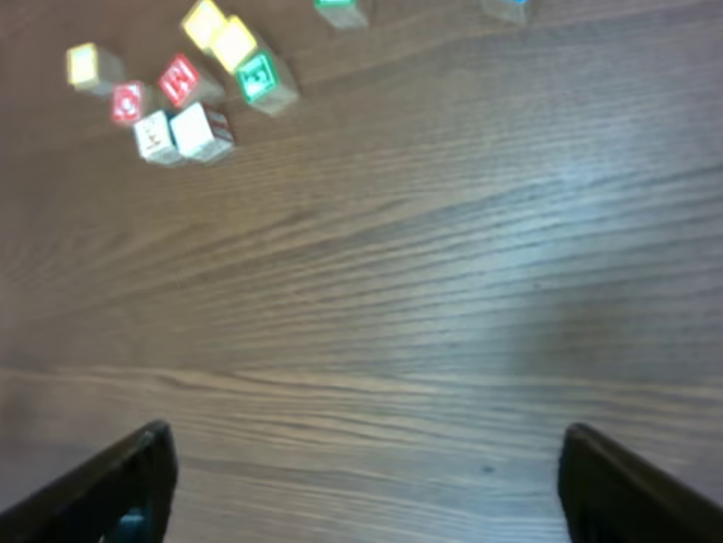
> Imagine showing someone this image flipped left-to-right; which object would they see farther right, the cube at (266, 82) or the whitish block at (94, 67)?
The whitish block
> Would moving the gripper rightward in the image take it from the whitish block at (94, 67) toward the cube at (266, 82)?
Yes
